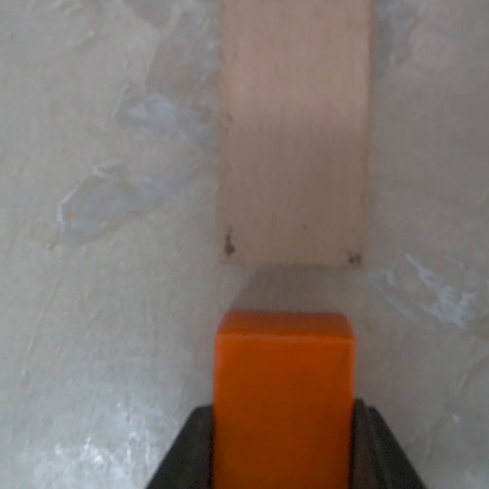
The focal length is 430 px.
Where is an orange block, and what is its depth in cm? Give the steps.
Location: (285, 357)
Edge pixels: (213, 448), (349, 452)
Size in the image = √((349 − 213)² + (452 − 448)²) = 136 px
True size ≈ 2.7 cm
Depth = focal length × true size ÷ size in the image = 430 × 2.7 ÷ 136 = 8.5 cm
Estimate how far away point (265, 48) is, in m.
0.085
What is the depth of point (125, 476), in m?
0.104
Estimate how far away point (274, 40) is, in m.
0.085
